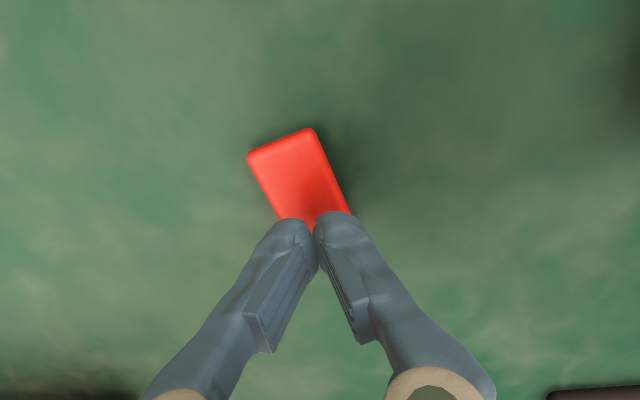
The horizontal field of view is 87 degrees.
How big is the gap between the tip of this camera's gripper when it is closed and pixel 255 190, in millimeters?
35

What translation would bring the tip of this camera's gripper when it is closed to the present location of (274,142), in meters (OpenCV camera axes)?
(-0.015, -0.035, 0.001)

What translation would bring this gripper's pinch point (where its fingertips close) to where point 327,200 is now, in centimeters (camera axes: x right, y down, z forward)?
(0.4, -1.4, 0.9)

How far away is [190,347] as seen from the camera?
8.2cm

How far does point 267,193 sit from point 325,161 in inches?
1.02

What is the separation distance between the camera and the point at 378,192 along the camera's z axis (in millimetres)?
137

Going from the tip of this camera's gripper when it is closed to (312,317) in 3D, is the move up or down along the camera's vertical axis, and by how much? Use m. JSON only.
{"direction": "down", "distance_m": 0.047}

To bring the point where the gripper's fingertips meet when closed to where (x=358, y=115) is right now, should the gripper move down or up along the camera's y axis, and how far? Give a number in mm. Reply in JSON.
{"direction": "up", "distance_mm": 44}

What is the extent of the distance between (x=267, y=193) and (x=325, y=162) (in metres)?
0.03

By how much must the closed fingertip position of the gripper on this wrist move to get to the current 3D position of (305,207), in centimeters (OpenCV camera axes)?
(-0.4, -1.1, 1.1)

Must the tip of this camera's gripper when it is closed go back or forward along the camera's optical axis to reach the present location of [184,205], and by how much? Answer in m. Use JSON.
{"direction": "forward", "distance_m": 0.022}

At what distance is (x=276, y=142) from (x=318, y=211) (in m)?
0.03

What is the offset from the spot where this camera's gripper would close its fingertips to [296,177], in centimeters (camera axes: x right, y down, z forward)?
(-0.8, -2.2, 0.4)

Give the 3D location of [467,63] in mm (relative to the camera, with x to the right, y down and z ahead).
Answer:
(49, -45, 112)

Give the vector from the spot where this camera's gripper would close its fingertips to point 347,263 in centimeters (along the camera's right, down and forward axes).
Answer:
(0.9, 0.4, -2.7)

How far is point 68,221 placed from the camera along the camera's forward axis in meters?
0.15

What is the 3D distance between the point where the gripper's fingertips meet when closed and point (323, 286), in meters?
0.05

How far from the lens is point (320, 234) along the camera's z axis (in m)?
0.11

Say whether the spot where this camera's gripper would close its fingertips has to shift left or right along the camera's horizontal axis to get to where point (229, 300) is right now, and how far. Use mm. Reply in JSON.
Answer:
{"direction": "left", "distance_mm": 24}

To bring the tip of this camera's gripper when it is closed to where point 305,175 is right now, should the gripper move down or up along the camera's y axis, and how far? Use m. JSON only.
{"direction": "up", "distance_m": 0.023}
